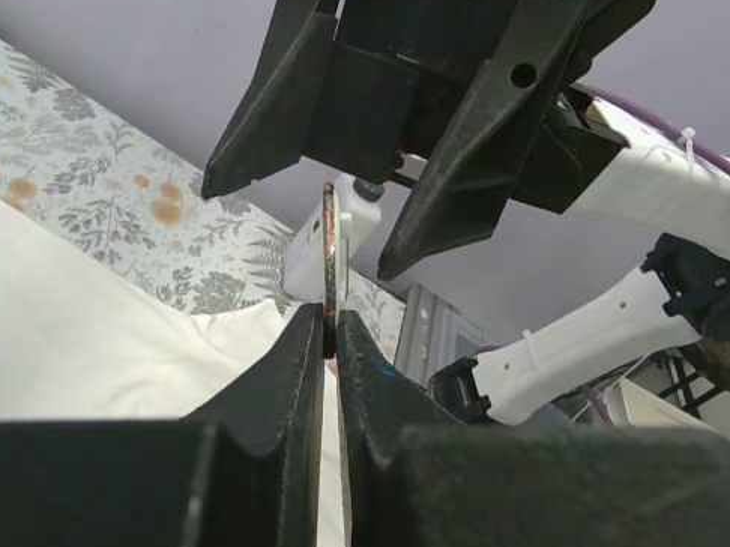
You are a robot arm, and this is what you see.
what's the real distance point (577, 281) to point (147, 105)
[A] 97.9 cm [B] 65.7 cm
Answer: [B] 65.7 cm
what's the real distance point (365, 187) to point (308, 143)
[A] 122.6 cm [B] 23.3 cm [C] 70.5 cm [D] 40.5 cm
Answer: [D] 40.5 cm
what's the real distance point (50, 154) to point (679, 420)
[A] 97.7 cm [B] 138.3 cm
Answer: [A] 97.7 cm
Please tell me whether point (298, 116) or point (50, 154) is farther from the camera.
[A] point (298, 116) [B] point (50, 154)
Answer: [B] point (50, 154)
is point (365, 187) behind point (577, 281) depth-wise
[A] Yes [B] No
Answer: [B] No
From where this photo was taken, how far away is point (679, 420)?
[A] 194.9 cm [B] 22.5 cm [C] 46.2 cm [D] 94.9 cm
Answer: [D] 94.9 cm
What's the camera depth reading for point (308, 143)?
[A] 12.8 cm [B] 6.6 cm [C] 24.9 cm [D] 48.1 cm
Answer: [C] 24.9 cm
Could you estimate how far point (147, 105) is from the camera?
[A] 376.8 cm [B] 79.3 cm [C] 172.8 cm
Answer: [B] 79.3 cm
